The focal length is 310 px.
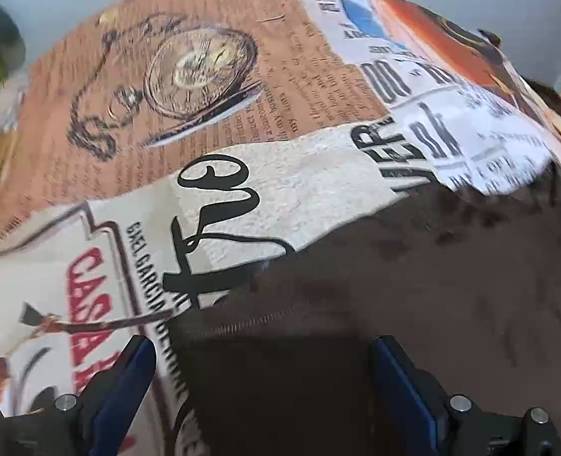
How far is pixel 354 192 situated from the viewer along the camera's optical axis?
0.600ft

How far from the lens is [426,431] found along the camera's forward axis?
6.1 centimetres

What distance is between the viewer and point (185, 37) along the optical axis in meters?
0.308

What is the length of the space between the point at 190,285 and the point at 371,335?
4.31 inches

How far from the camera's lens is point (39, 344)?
15.6 cm

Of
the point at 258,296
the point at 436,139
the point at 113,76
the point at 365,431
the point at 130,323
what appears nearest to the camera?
the point at 365,431

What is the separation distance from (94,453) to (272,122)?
0.253 meters

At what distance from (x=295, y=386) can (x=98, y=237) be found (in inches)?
8.01

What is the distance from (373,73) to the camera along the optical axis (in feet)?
0.858

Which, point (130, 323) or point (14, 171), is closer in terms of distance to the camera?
point (130, 323)

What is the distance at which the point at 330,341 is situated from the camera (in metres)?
0.115

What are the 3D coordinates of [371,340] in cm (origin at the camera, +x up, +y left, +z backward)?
(-4.3, -3.7, -11.3)

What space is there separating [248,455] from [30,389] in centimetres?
15.1

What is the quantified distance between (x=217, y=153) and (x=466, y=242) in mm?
185

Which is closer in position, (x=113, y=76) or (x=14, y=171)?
(x=14, y=171)

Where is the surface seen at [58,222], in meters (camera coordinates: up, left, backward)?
(0.009, 0.198, -0.227)

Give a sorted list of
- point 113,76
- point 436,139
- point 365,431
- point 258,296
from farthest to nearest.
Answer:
1. point 113,76
2. point 436,139
3. point 258,296
4. point 365,431

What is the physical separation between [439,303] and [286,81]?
0.776 ft

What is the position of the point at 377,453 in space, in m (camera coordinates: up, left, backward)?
(-0.080, -0.037, -0.087)

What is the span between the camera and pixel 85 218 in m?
0.235

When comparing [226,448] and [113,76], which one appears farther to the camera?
[113,76]

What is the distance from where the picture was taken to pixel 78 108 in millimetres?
282

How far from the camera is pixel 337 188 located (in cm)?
18.7
